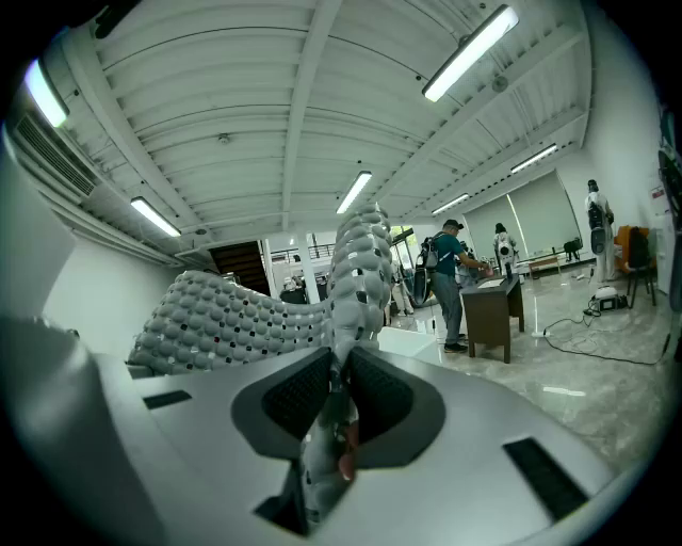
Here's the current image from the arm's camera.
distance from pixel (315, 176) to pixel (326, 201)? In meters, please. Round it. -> 0.82 m.
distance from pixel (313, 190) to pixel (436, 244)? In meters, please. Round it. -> 2.20 m.
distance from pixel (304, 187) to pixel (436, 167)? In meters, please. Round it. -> 2.54 m.
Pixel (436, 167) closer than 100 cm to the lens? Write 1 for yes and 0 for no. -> 0
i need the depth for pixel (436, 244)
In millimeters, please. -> 1798 mm.
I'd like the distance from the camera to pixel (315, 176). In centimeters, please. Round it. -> 234 cm.
